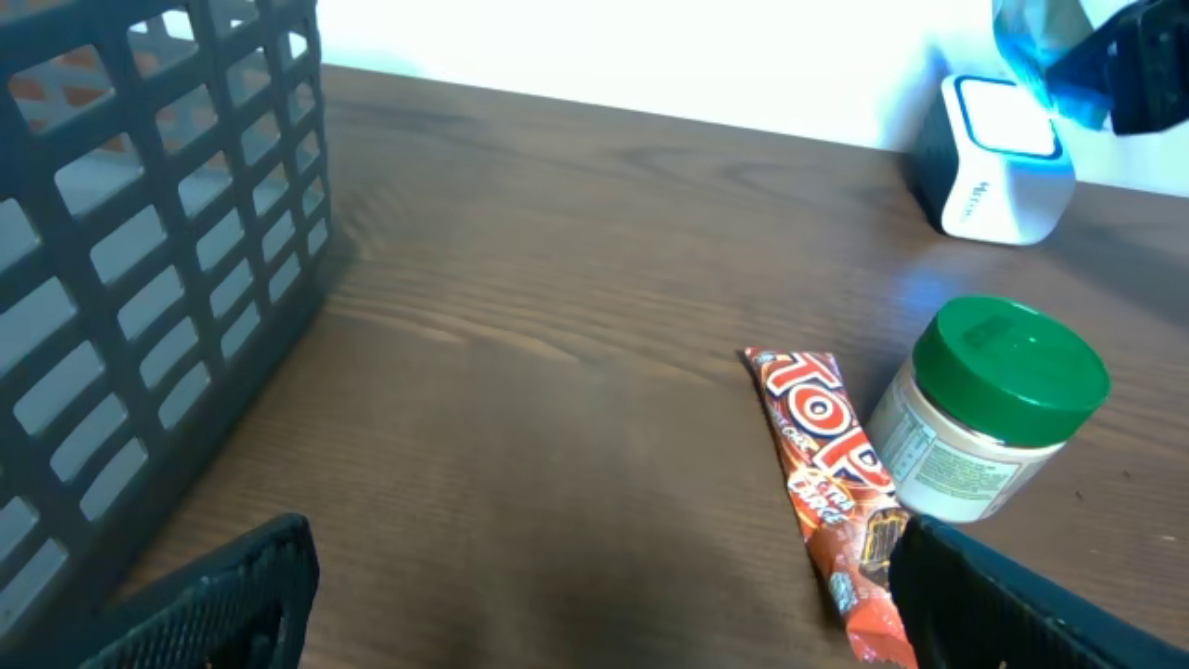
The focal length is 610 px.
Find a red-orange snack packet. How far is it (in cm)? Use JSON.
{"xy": [851, 517], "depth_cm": 24.5}
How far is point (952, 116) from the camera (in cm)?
45.1
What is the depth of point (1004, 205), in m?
0.445
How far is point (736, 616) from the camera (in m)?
0.232
